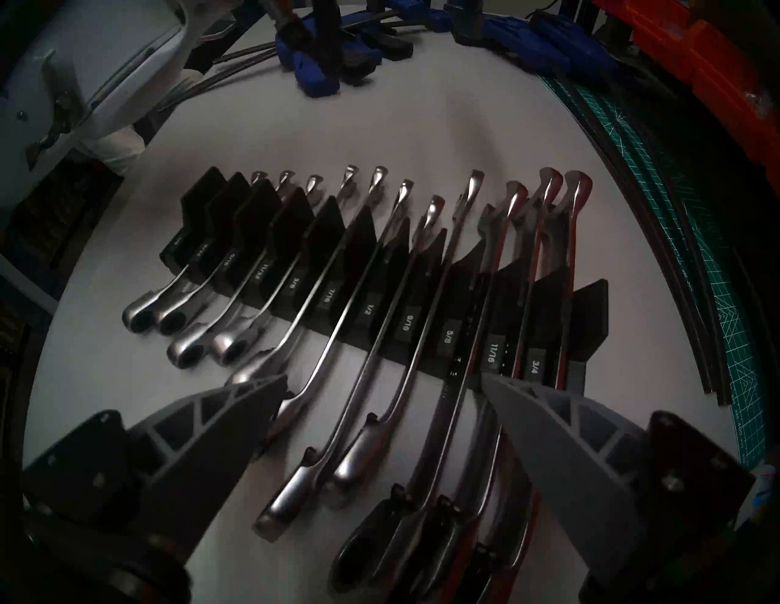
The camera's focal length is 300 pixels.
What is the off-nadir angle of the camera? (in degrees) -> 28
